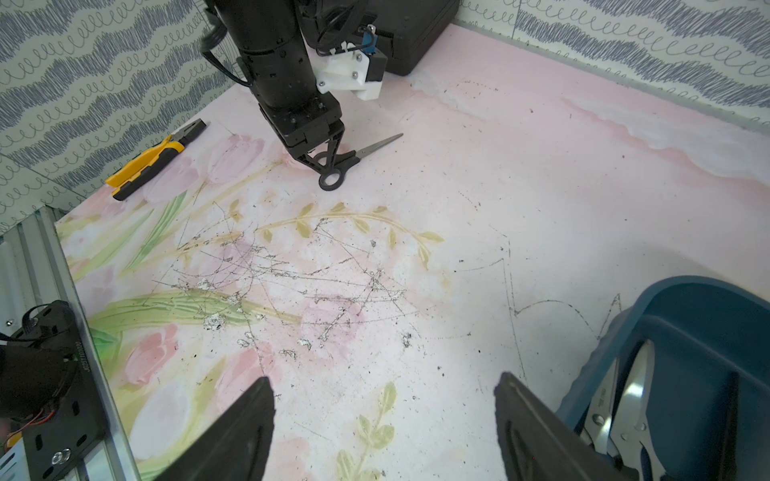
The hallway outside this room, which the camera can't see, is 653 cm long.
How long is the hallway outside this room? 653 cm
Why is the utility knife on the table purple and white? It isn't; the utility knife is yellow and black.
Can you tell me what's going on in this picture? A black robotic arm reaches down to a pair of scissors on a worn, flower-patterned surface, with a utility knife and a blue container holding tools nearby.
How far is the blue storage box near (686, 287) from my fingertips? In cm, please. Return JSON. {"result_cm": 26.4}
